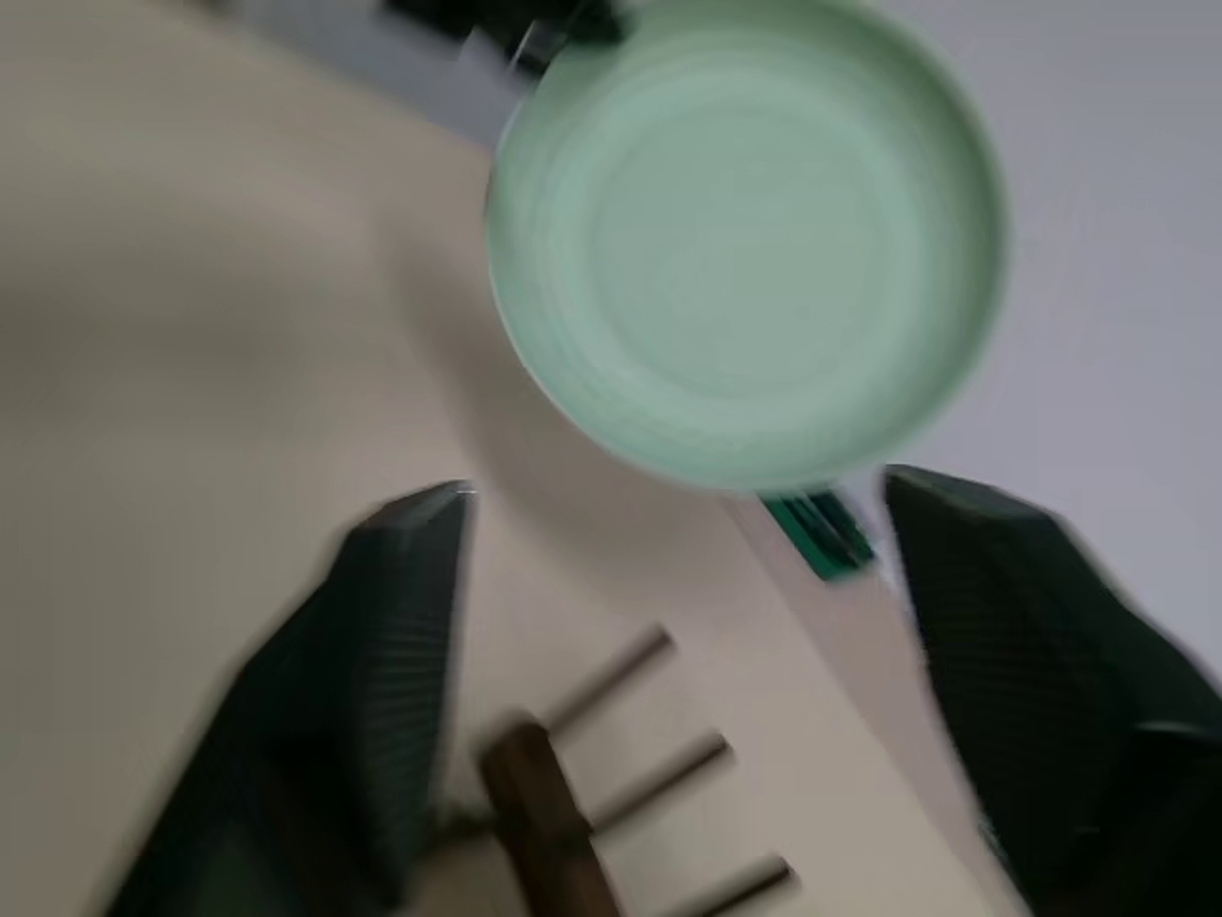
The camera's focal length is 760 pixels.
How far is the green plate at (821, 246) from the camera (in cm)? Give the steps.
Real size ≈ 21.1 cm
Opposite edges: (489, 246), (1003, 246)
Size in pixels = 1003 - 489 = 514 px
Depth = focal length * real size / size in pixels = 760 * 21.1 / 514 = 31.2 cm
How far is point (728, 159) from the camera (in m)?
0.320
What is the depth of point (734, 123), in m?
0.318
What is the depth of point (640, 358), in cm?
33.4
